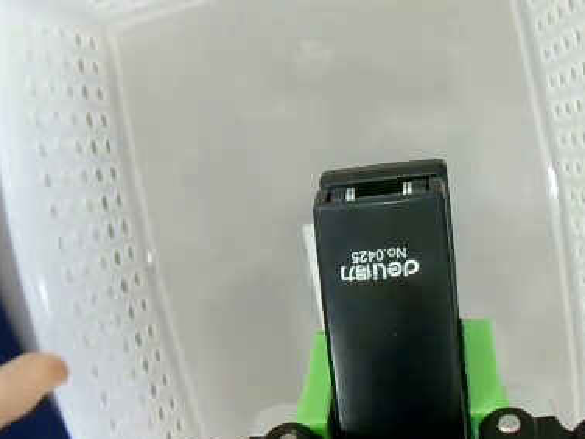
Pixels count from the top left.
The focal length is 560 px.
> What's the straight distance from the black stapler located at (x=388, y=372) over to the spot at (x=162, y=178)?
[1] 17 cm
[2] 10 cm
[1]
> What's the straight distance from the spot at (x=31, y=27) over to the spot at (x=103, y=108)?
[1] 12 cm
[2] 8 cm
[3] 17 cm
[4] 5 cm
[4]
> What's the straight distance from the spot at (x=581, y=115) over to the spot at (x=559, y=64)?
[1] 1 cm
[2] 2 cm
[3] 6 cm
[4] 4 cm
[2]
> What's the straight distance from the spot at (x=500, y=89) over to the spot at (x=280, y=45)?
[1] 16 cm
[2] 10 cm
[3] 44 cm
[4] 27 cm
[2]
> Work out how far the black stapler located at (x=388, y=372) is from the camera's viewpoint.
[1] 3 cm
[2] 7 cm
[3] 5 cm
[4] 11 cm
[4]
